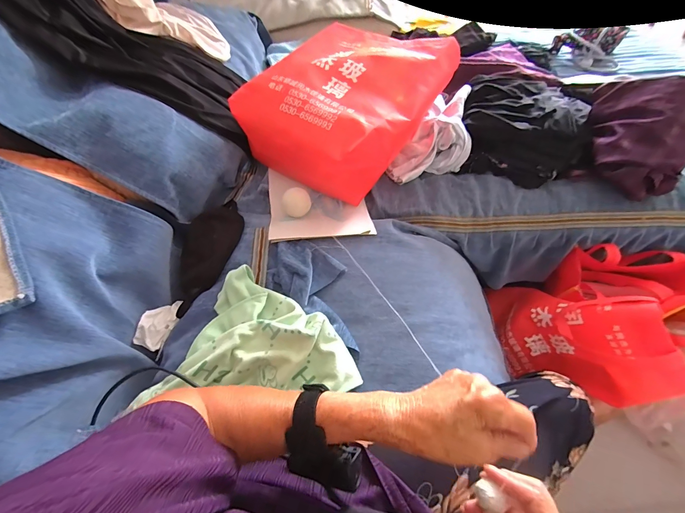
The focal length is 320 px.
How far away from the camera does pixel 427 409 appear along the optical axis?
0.256m

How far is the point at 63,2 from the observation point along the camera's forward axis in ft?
1.885

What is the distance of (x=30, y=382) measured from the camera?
1.268 ft

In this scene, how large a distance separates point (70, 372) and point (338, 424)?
1.266ft

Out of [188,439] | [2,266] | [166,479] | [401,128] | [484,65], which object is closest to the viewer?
[166,479]

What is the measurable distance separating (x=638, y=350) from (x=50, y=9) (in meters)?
1.147

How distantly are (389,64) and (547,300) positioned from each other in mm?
569

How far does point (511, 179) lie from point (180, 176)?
644 millimetres

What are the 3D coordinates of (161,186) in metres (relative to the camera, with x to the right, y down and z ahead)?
(-0.325, -0.126, 0.573)

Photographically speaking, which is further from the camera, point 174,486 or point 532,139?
point 532,139

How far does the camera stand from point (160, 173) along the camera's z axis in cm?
57.0

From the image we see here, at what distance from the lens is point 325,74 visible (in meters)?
0.612

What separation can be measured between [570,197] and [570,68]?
57.3 cm

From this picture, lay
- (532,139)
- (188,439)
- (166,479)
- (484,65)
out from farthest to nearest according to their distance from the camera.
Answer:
1. (484,65)
2. (532,139)
3. (188,439)
4. (166,479)

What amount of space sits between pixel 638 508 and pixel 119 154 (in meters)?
1.346

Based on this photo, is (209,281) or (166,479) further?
(209,281)

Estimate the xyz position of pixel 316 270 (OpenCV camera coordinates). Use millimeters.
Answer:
(-44, 23, 536)

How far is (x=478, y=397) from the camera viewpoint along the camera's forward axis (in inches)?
9.65

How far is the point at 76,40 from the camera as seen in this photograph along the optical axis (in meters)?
0.587

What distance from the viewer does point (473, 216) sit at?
638 mm

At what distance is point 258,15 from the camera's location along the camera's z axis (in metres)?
1.100

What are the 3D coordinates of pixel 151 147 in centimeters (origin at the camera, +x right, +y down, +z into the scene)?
(-34.4, -19.7, 57.5)
